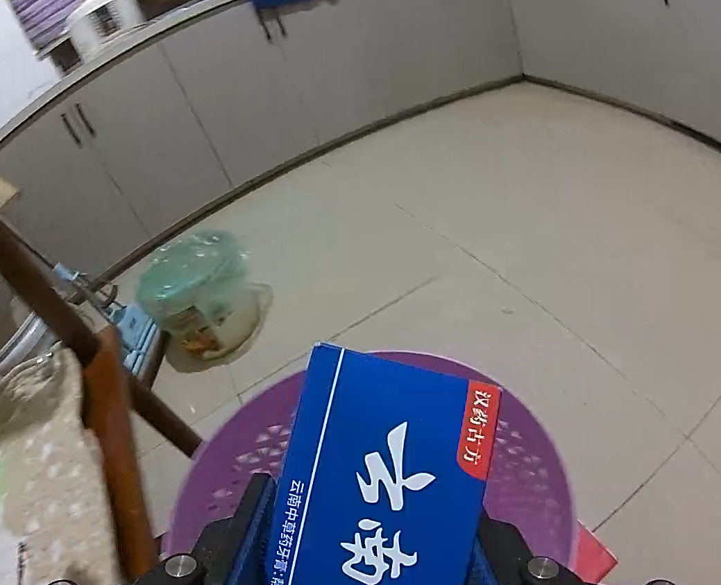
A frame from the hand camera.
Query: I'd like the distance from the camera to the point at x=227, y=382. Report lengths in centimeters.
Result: 88.6 centimeters.
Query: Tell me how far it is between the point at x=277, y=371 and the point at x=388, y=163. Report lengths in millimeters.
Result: 892 millimeters.
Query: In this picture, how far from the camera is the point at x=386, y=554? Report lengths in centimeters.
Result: 8.2 centimeters.
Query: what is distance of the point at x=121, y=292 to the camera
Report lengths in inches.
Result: 53.7 inches.
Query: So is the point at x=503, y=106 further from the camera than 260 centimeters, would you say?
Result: No.
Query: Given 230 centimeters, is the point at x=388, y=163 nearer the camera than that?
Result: Yes.
